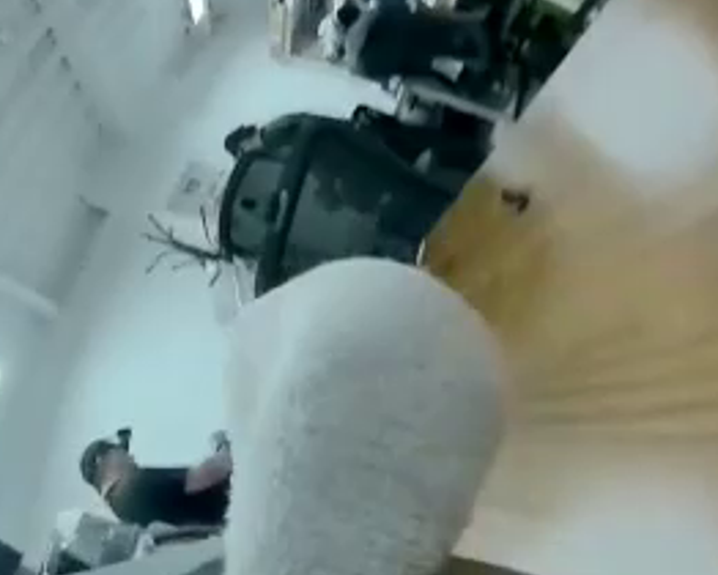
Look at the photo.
Q1. What's the depth to the surface at 28,546? I need it in metres.
A1. about 2.01 metres

Q2. Depth order question: does the surface at 195,308 come after the surface at 269,113 going away from the camera?
A2. nope

Q3. Please tell me the depth of the surface at 541,58 as seen from the camera. I need it in metres.
A3. about 1.95 metres

